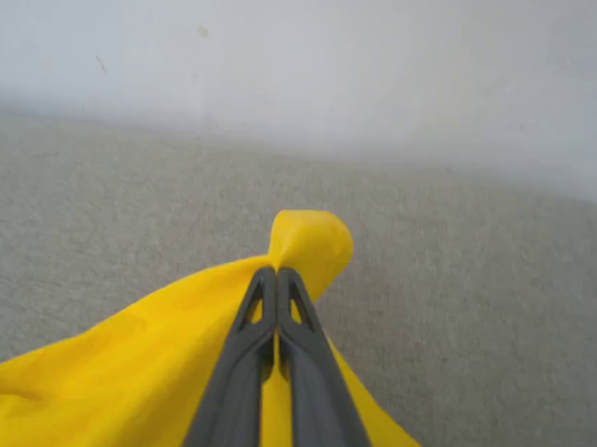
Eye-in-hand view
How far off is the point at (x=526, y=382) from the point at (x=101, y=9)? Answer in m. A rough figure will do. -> about 0.44 m
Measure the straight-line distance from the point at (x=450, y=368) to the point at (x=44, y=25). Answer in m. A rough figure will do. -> about 0.46 m
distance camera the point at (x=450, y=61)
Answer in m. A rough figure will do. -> about 0.31 m
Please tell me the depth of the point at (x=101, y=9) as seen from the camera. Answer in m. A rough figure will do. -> about 0.31 m
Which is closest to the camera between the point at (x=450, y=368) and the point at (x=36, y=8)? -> the point at (x=450, y=368)
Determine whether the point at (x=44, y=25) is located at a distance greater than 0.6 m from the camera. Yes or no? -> no
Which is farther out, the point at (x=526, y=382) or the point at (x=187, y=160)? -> the point at (x=187, y=160)
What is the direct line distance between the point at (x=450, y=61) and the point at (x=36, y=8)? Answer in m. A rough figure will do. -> about 0.39 m
